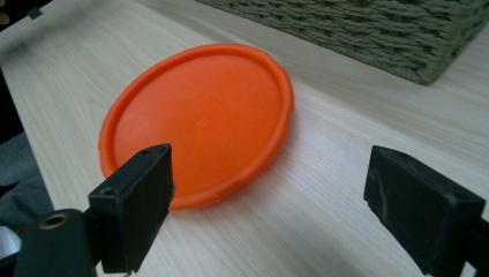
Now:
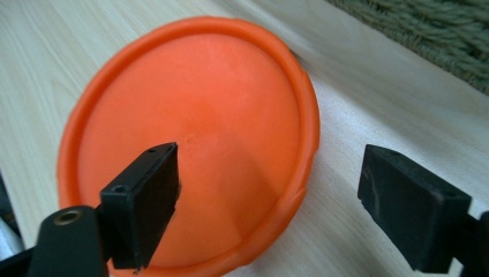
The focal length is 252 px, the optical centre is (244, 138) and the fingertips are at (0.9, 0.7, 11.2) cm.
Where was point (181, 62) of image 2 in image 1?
[193, 75]
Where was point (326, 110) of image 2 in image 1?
[298, 95]
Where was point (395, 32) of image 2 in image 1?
[338, 47]
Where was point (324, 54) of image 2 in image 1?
[295, 65]
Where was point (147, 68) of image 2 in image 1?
[166, 80]
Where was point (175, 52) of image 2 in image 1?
[188, 69]
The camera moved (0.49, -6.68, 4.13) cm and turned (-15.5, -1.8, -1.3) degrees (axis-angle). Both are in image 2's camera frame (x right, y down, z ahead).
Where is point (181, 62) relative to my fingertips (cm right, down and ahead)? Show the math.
Same point in image 1: (193, 75)
Lens distortion: small
Corrected for the turn = (193, 75) rotated by (15.5, 1.8, 1.3) degrees = (198, -5)
Shift in y = -5 − 62 = -67 px
Pixels from centre = -5 − 138 = -143 px
Depth = (focal length × move down − pixels from centre × move ahead) ÷ shift = (252 × (-6.68) − (-143) × 4.13) ÷ (-67) = (-1683.36 − (-590.59)) ÷ (-67) = -1092.77 ÷ (-67) = 16.3 cm
Right of the camera = (x − centre x) × depth ÷ focal length = (181 − 244) × 16.3 ÷ 252 = -4.1 cm
Down from the camera = (y − centre y) × depth ÷ focal length = (62 − 138) × 16.3 ÷ 252 = -4.9 cm
Offset = (right, down, depth) − fingertips = (-4.1, -4.9, 16.3) − (0.9, 0.7, 11.2) = (-5.0, -5.6, 5.1) cm
Would closing now pinch that exact spot? no
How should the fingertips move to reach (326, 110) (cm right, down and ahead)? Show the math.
Same point in image 1: (298, 95)
Lens distortion: small
Corrected for the turn = (298, 95) rotated by (15.5, 1.8, 1.3) degrees = (313, 20)
Shift in y = 20 − 110 = -90 px
Pixels from centre = 20 − 138 = -118 px
Depth = (focal length × move down − pixels from centre × move ahead) ÷ shift = (252 × (-6.68) − (-118) × 4.13) ÷ (-90) = (-1683.36 − (-487.34)) ÷ (-90) = -1196.02 ÷ (-90) = 13.3 cm
Right of the camera = (x − centre x) × depth ÷ focal length = (326 − 244) × 13.3 ÷ 252 = 4.3 cm
Down from the camera = (y − centre y) × depth ÷ focal length = (110 − 138) × 13.3 ÷ 252 = -1.5 cm
Offset = (right, down, depth) − fingertips = (4.3, -1.5, 13.3) − (0.9, 0.7, 11.2) = (3.4, -2.2, 2.1) cm
Would closing now pinch that exact spot? no
